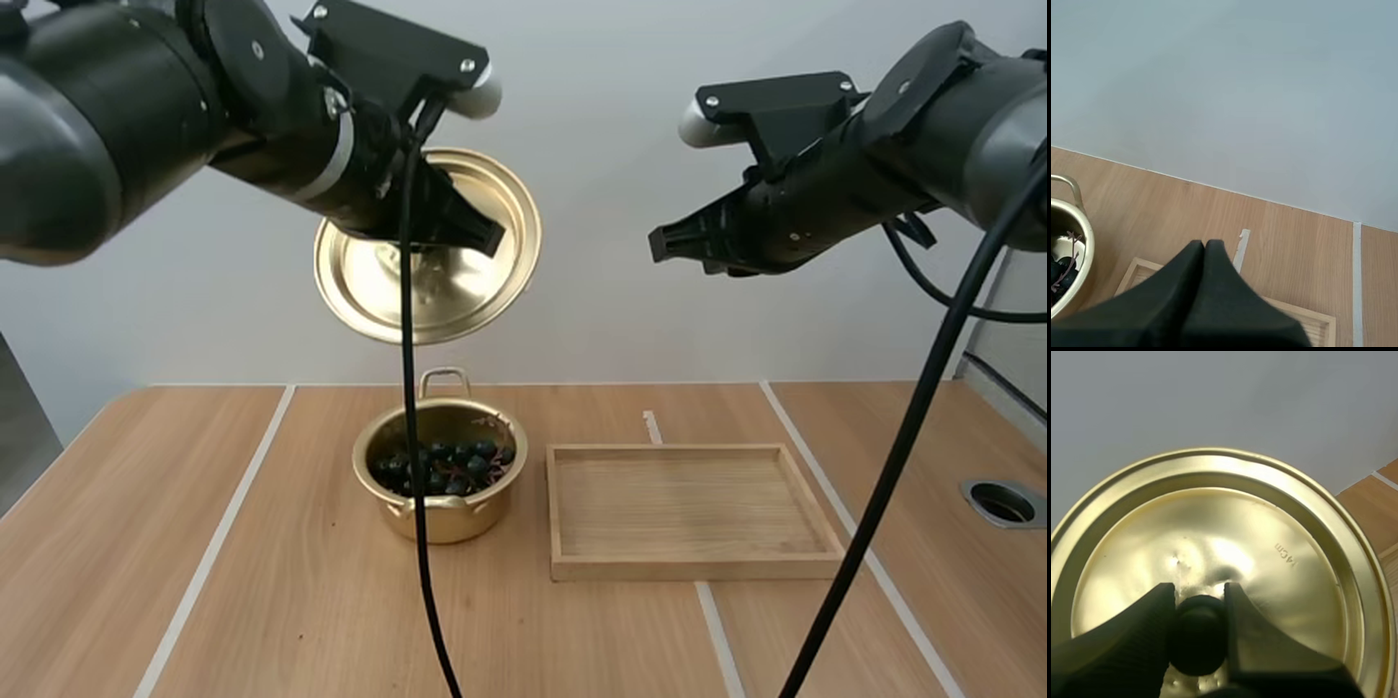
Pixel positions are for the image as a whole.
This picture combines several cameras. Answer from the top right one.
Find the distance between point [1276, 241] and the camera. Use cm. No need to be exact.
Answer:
41
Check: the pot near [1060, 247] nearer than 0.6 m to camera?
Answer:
yes
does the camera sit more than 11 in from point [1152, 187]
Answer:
yes
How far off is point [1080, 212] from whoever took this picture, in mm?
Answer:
350
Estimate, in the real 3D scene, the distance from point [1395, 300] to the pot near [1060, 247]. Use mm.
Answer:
456
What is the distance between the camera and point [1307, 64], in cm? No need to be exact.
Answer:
25
